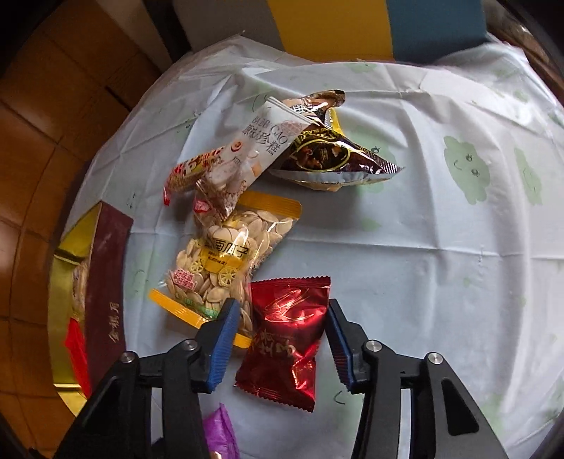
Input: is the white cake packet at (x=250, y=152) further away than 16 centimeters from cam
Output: no
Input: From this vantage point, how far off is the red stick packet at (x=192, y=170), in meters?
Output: The red stick packet at (x=192, y=170) sits about 0.163 meters away.
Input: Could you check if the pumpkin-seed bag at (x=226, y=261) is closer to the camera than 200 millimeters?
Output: yes
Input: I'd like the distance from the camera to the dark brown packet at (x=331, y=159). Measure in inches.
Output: It's 4.7 inches away.
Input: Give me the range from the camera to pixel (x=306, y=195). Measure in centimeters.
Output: Looks like 15.5 centimeters.
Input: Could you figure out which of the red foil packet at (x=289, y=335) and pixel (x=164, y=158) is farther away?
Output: Pixel (x=164, y=158) lies farther out.
